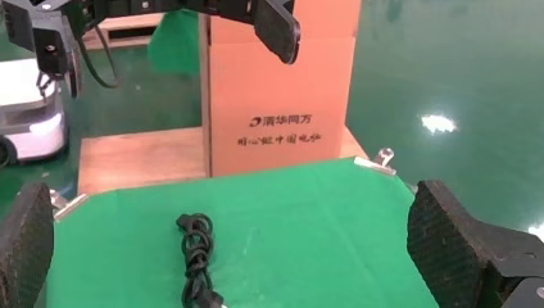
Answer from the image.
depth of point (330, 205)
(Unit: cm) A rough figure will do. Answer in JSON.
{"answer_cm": 78}
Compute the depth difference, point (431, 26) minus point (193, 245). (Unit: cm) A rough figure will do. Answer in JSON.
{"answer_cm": 96}
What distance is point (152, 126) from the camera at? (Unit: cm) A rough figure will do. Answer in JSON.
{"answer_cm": 112}
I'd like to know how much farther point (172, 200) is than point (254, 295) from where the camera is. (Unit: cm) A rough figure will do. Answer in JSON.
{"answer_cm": 14}
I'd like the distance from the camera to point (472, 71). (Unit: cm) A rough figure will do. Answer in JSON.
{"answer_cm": 137}
